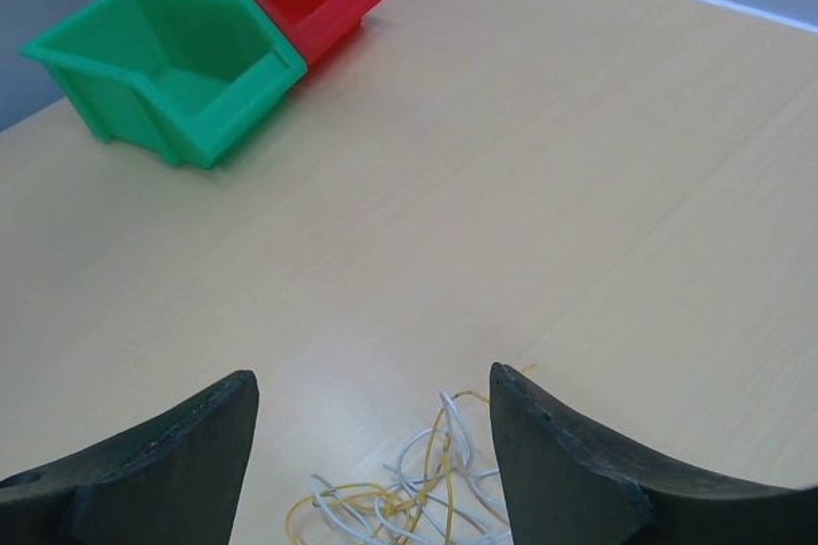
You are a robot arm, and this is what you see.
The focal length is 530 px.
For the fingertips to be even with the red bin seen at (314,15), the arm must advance 38 centimetres.
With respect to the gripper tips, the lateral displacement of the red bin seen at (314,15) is 5 centimetres to the left.
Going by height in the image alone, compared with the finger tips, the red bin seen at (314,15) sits higher.
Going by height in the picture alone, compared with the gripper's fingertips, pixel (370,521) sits lower.
